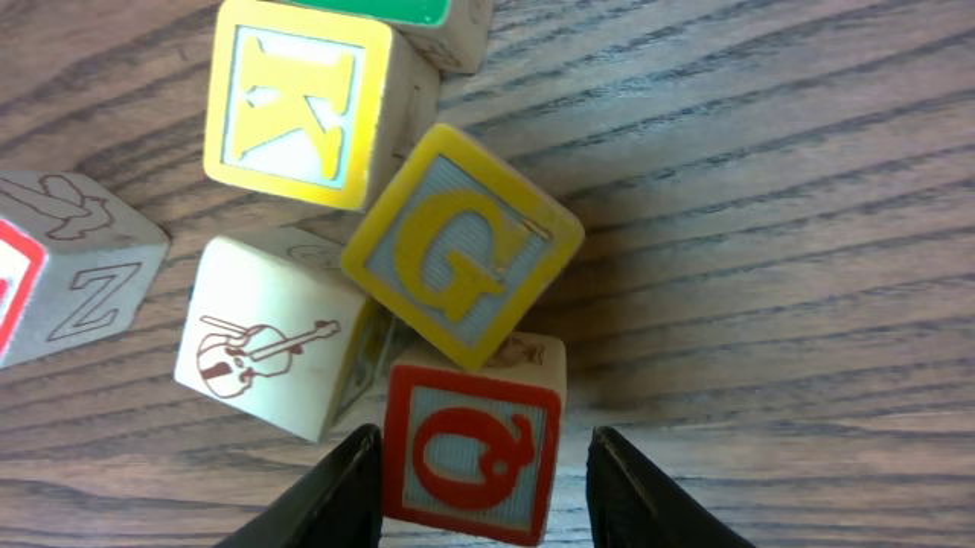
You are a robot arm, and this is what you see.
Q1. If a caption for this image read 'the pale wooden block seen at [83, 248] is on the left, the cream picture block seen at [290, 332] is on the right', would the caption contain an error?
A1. no

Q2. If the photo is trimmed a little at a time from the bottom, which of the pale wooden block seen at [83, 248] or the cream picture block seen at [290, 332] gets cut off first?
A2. the cream picture block

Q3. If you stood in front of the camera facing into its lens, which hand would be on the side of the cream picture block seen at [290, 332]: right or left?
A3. right

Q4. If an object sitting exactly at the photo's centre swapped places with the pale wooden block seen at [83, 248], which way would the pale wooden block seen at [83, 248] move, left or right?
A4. right

